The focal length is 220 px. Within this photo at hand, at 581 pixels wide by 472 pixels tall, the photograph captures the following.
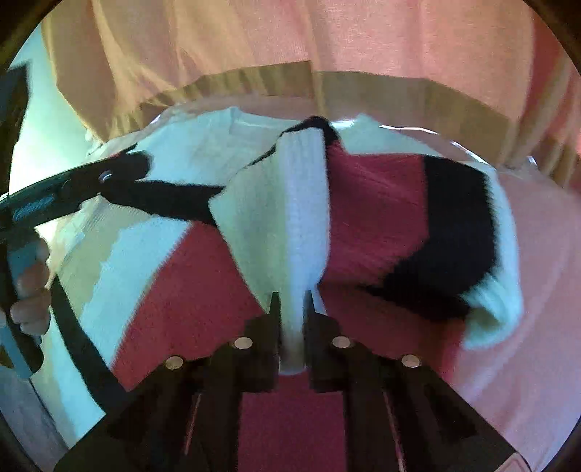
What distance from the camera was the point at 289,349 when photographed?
3.86 inches

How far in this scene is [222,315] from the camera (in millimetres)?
159

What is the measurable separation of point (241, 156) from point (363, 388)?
0.933 feet

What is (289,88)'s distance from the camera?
266 mm

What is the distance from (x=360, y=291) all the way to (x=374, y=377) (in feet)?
0.306

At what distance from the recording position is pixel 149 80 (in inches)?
11.42

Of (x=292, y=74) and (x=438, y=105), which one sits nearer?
(x=438, y=105)

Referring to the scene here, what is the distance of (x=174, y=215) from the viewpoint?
0.745 ft

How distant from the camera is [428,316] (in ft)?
0.413

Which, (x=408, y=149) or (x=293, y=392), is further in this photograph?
(x=408, y=149)

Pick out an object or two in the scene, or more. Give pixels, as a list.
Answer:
- sweater (301, 218)

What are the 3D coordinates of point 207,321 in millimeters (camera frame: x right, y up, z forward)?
(-63, -62, 157)

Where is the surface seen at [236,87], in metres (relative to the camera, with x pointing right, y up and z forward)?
(-0.085, 0.254, 0.295)

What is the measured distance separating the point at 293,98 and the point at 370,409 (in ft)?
1.145

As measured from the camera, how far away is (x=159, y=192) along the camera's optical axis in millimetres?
250

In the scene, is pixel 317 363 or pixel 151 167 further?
pixel 151 167

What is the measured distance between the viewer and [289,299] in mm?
110

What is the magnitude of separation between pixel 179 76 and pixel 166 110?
0.350 feet
